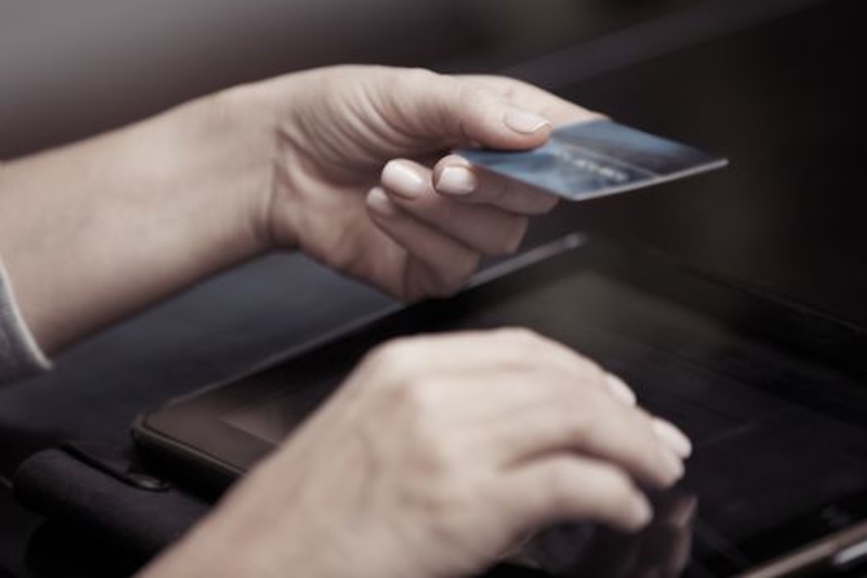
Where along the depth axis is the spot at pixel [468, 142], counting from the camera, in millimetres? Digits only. 876
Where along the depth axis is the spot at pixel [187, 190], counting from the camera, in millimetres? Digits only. 959
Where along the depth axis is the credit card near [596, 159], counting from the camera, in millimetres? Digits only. 826
